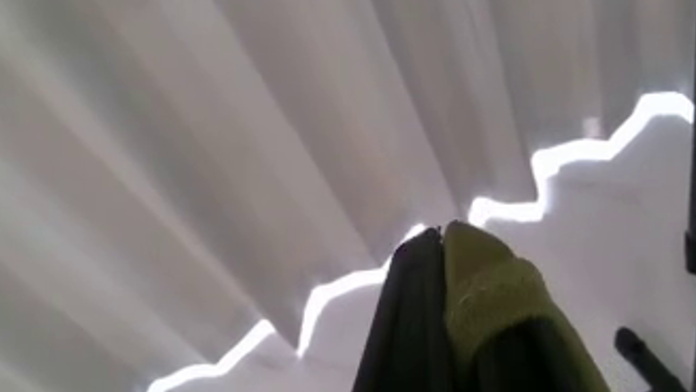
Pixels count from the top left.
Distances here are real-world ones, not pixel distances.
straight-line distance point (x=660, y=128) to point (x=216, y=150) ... 0.94 meters
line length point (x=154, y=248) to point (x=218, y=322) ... 0.25 meters
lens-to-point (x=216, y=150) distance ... 1.16 meters
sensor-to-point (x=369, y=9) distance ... 1.10 meters
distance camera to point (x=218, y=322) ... 1.41 meters
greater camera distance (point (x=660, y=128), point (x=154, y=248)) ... Point (x=660, y=128)
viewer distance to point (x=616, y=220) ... 1.37 meters
